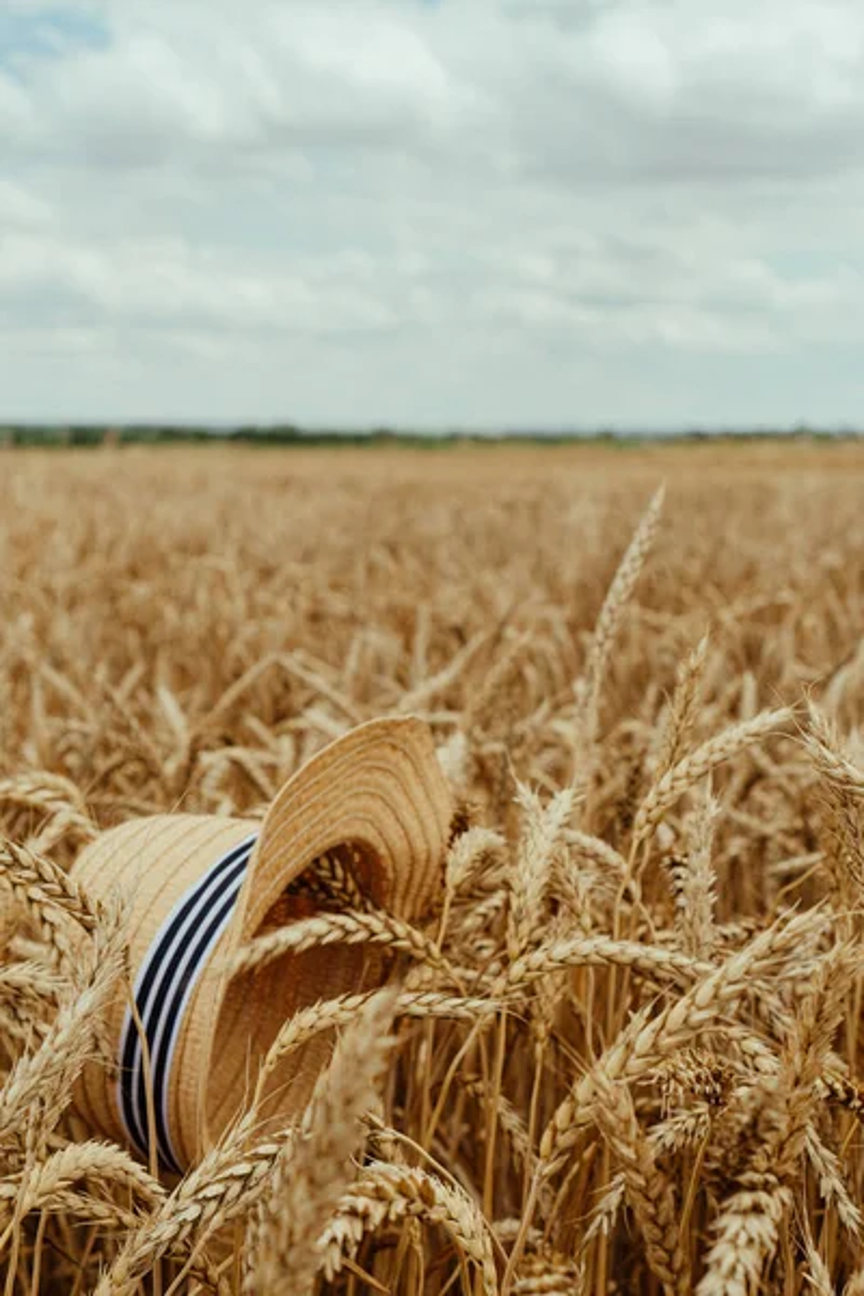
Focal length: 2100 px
From where the picture was taken, the straw hat at (234,906) is about 1.016 m away.
